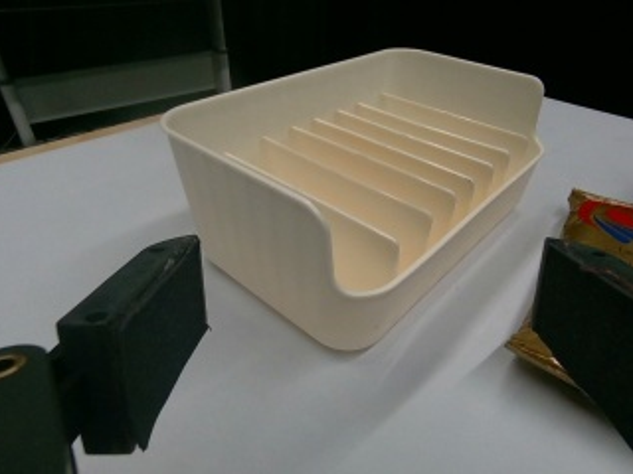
1. Please tell me whether the point at (457, 218) or the point at (228, 208) is farther from the camera. Use a full sentence.
When the point at (457, 218) and the point at (228, 208) are compared by camera distance, the farther is the point at (457, 218).
2. Please tell me whether the point at (440, 297) or the point at (339, 243) is farther from the camera. Use a full sentence.
When the point at (440, 297) and the point at (339, 243) are compared by camera distance, the farther is the point at (440, 297).
3. Please tell me whether the point at (380, 200) or the point at (632, 210) is farther from the camera. Use a full sentence.
When the point at (380, 200) and the point at (632, 210) are compared by camera distance, the farther is the point at (632, 210).
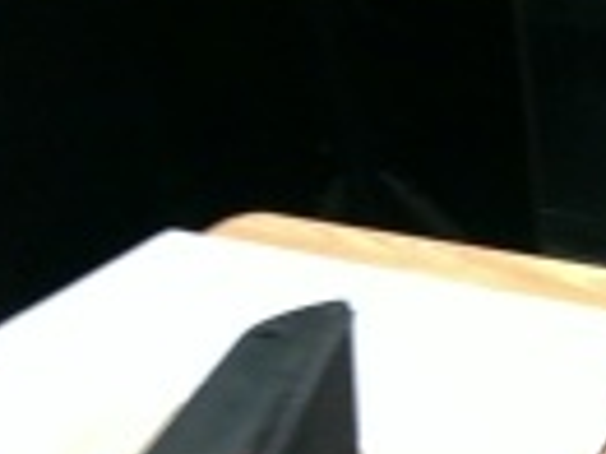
4. Please tell me whether the point at (377, 396) or the point at (261, 108) is farther from the camera. Use a full sentence.
When the point at (377, 396) and the point at (261, 108) are compared by camera distance, the farther is the point at (261, 108).
5. Please tell me whether the point at (529, 428) or the point at (127, 294) is farther from the camera. Use a full sentence.
When the point at (529, 428) and the point at (127, 294) are compared by camera distance, the farther is the point at (127, 294).
6. Please tell me whether the point at (99, 145) or the point at (409, 368) is farther from the camera. Use a full sentence.
When the point at (99, 145) and the point at (409, 368) are compared by camera distance, the farther is the point at (99, 145).
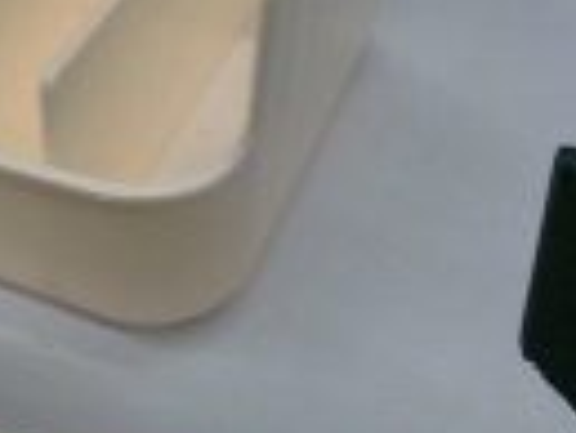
7. Please tell me whether the point at (529, 189) or the point at (60, 305) is farther from the camera. Use a full sentence.
When the point at (529, 189) and the point at (60, 305) are compared by camera distance, the farther is the point at (529, 189).
8. Please tell me whether the point at (359, 229) or the point at (310, 421) is farther from the camera. Use a full sentence.
When the point at (359, 229) and the point at (310, 421) are compared by camera distance, the farther is the point at (359, 229).
